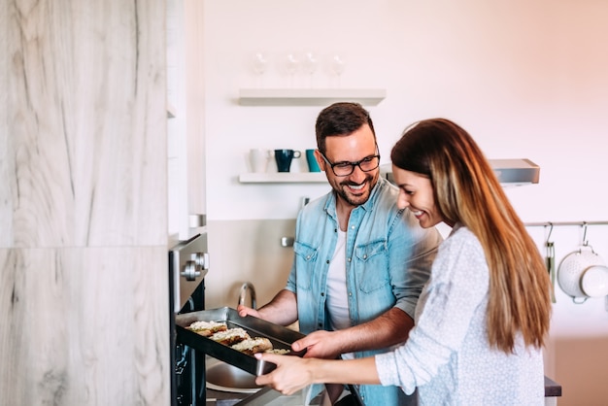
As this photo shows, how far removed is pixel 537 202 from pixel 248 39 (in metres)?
1.75

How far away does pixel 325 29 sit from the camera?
2648 mm

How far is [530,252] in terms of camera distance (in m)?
1.04

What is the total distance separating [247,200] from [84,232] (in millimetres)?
1716

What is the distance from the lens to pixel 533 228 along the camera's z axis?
2.80m

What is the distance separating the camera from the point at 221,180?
2.62 metres

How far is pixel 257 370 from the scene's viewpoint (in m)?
1.05

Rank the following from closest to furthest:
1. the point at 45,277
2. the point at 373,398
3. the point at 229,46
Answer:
the point at 45,277
the point at 373,398
the point at 229,46

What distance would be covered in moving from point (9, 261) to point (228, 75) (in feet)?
6.07

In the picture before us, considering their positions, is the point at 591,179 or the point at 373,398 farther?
the point at 591,179

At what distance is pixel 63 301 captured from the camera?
3.05ft

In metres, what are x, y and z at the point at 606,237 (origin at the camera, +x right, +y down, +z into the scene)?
(1.65, 0.19, 2.83)

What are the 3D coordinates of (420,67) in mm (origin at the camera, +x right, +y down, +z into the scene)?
(606, -707, 2701)

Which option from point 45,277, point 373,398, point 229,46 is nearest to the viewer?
point 45,277

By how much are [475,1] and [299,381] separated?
2357 mm

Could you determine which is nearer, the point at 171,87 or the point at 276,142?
the point at 171,87

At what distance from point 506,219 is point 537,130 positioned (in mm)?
1982

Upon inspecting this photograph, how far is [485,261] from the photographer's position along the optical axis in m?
1.02

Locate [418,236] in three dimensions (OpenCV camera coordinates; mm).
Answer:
(317, 93, 1438)

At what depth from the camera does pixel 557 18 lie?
2781mm

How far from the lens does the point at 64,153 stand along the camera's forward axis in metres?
0.93

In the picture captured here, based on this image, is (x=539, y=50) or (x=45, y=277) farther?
(x=539, y=50)

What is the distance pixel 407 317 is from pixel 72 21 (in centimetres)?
103
